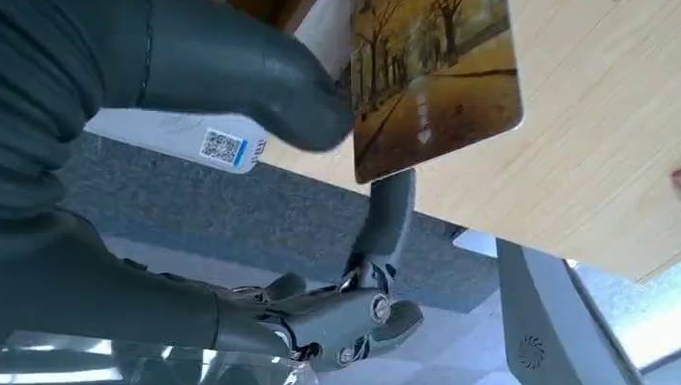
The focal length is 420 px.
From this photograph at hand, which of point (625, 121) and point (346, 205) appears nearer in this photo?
point (625, 121)

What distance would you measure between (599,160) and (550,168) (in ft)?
0.143

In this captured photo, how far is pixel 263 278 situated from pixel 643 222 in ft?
4.768

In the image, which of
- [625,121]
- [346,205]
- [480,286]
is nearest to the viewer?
[625,121]

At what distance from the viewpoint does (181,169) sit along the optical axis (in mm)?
1288

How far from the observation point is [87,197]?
132.4 cm

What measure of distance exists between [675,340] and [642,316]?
0.505 m

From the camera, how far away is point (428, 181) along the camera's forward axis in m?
0.341

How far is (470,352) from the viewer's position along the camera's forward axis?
2.257 m

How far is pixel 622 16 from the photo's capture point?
262 mm

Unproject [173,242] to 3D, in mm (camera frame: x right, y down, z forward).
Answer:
(-601, 180, 1496)

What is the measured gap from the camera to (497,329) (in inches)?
83.18

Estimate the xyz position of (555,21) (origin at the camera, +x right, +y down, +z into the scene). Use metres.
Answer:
(0.135, -0.108, 0.259)

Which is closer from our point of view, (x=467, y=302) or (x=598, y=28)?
(x=598, y=28)

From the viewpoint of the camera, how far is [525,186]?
1.172 feet

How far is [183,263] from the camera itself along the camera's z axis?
1571 mm

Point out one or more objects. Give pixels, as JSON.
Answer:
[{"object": "card", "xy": [431, 65]}]

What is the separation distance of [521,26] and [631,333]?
2729 millimetres
